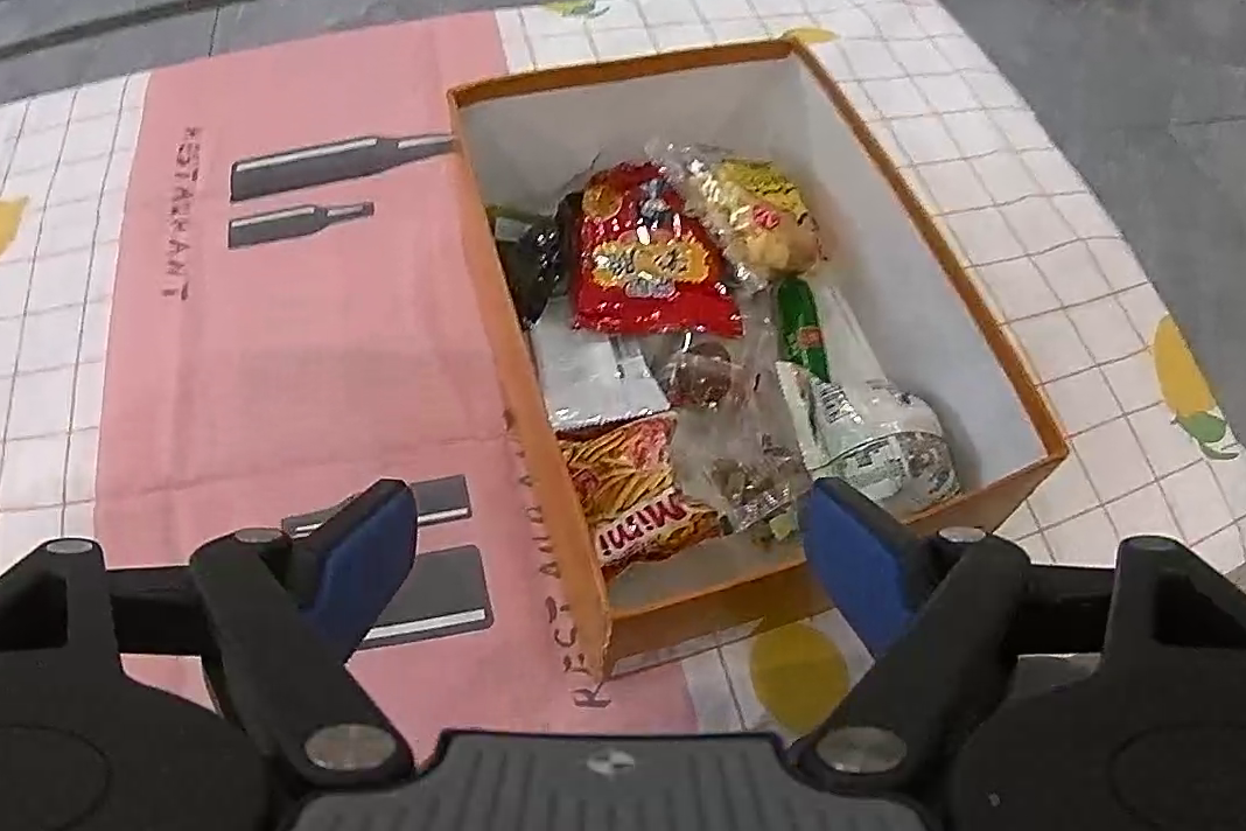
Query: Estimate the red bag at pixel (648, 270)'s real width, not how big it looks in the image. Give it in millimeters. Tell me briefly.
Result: In reality, the red bag at pixel (648, 270) is 77 millimeters wide.
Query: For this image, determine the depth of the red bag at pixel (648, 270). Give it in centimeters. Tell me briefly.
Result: Looking through the camera, the red bag at pixel (648, 270) is about 46.8 centimeters away.
